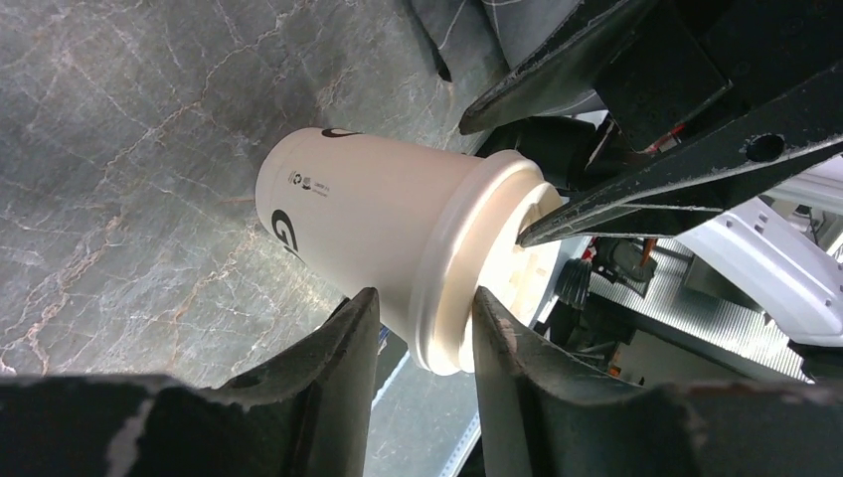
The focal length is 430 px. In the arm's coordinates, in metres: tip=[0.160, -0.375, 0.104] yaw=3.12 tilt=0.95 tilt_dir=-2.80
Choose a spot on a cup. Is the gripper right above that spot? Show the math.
Cup: pixel (399, 216)
Spot straight below the gripper: (296, 230)
Gap right in the picture ≈ 0.004 m
Gap up in the picture ≈ 0.025 m
Picture right, in the arm's axes = (cos(yaw), sin(yaw)) = (cos(3.12), sin(3.12)) = (-1.000, 0.022)
Picture up, in the arm's axes = (-sin(yaw), cos(yaw)) = (-0.022, -1.000)
Move = gap right × picture right + gap up × picture up = 0.004 × (-1.000, 0.022) + 0.025 × (-0.022, -1.000) = (-0.005, -0.025) m
Goal = tip + move = (0.160, -0.375) + (-0.005, -0.025) = (0.155, -0.400) m
Length of the move = √((-0.005)² + (-0.025)²) = 0.025 m
Lined up (within 0.02 m)? 0.025 ≥ 0.02, so no
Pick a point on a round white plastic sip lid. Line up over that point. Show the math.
Round white plastic sip lid: pixel (504, 198)
Spot straight below the gripper: (296, 230)
Gap right in the picture ≈ 0.022 m
Gap up in the picture ≈ 0.033 m
Picture right, in the arm's axes = (cos(yaw), sin(yaw)) = (cos(3.12), sin(3.12)) = (-1.000, 0.022)
Picture up, in the arm's axes = (-sin(yaw), cos(yaw)) = (-0.022, -1.000)
Move = gap right × picture right + gap up × picture up = 0.022 × (-1.000, 0.022) + 0.033 × (-0.022, -1.000) = (-0.023, -0.033) m
Goal = tip + move = (0.160, -0.375) + (-0.023, -0.033) = (0.137, -0.408) m
Length of the move = √((-0.023)² + (-0.033)²) = 0.040 m
Lined up before moving (within 0.02 m)? 0.040 ≥ 0.02, so no
